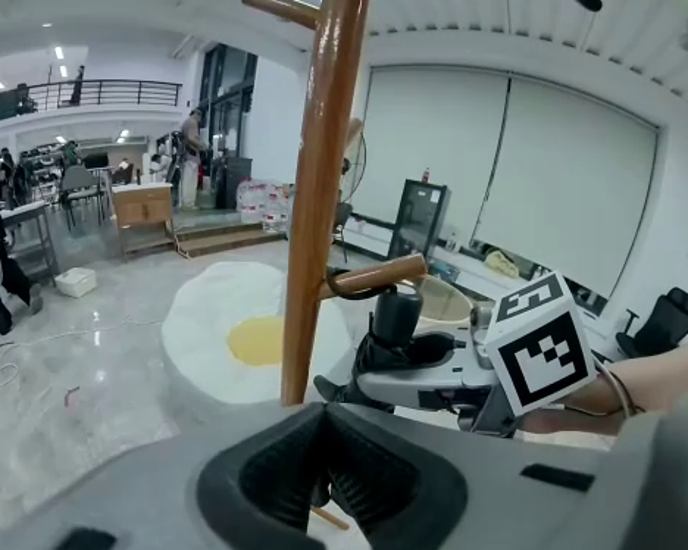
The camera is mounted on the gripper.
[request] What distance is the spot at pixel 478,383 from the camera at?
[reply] Roughly 5.4 in from the viewpoint.
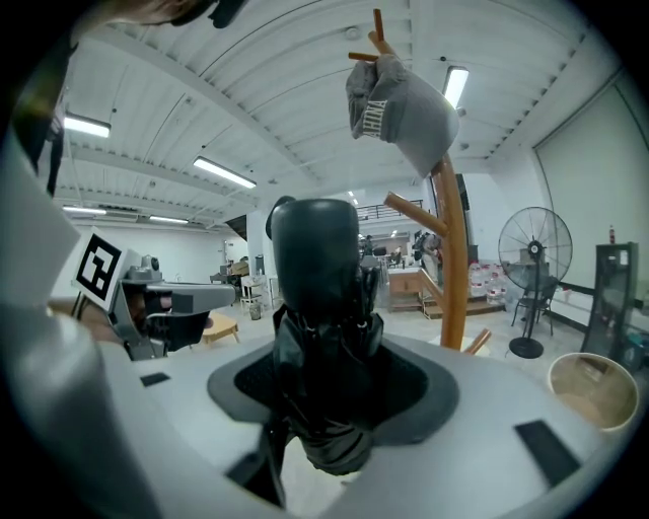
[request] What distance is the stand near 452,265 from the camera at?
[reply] Roughly 6.5 in from the viewpoint.
